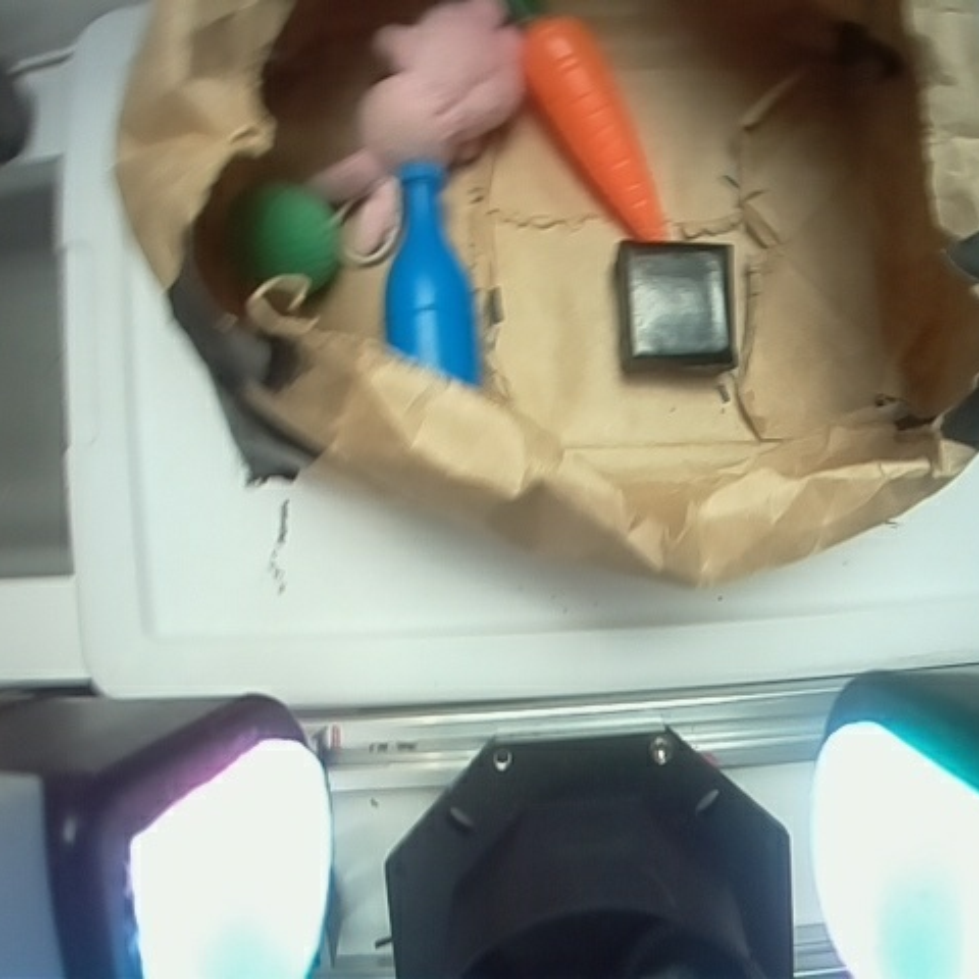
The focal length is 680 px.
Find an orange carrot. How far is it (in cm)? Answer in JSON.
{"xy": [565, 66], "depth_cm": 23.6}
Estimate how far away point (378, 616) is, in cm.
26.2
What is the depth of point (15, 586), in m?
0.269
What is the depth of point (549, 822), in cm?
23.2
